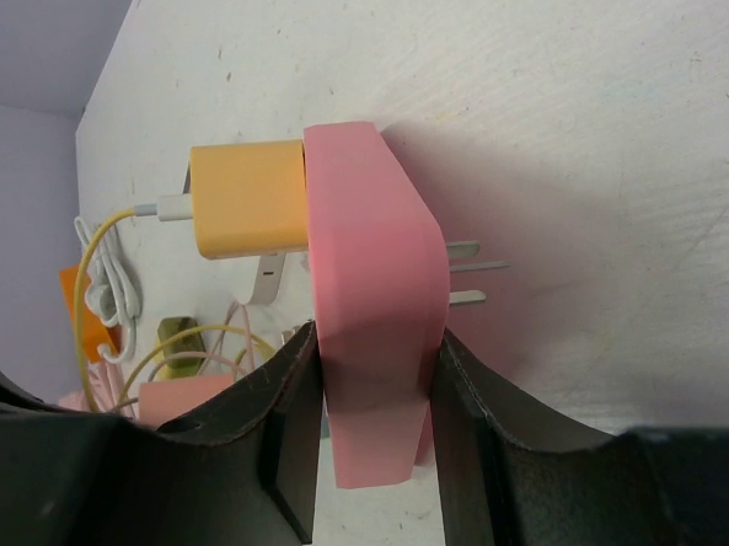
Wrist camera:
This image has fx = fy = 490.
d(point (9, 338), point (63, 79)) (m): 0.391
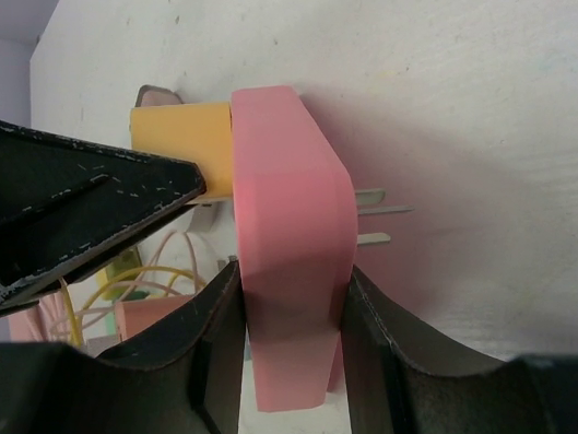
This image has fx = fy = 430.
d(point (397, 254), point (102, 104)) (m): 0.404
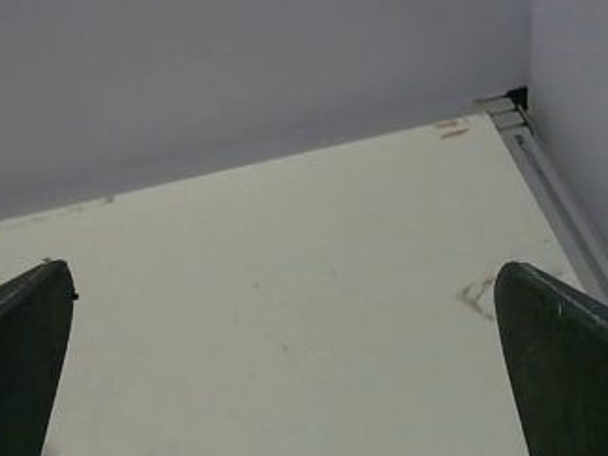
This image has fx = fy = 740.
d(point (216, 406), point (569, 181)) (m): 0.434
